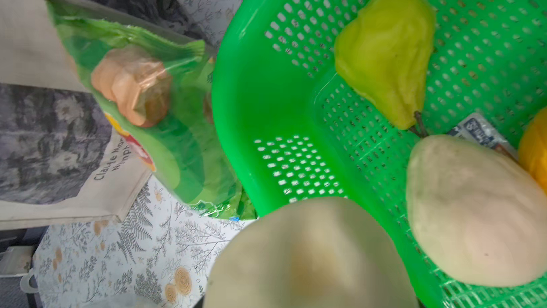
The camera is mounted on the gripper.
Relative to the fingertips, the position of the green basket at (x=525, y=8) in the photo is higher.
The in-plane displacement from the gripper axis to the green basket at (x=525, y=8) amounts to 156 millimeters right and 104 millimeters up.
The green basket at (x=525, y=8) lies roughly 225 millimeters from the fingertips.
